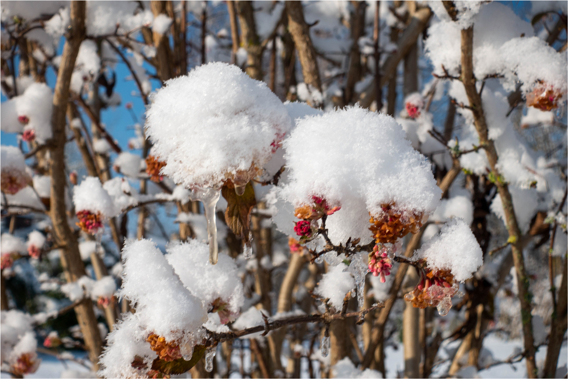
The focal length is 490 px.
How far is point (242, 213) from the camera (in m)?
0.32
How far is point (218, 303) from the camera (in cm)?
39.5
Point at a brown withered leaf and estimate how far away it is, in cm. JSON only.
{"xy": [239, 209], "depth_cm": 31.9}
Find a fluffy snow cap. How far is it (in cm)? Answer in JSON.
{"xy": [355, 169], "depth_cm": 29.2}
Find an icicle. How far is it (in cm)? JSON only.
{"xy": [210, 217], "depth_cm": 32.4}
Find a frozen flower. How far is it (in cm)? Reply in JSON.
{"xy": [434, 290], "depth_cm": 31.3}
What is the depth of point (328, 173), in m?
0.29
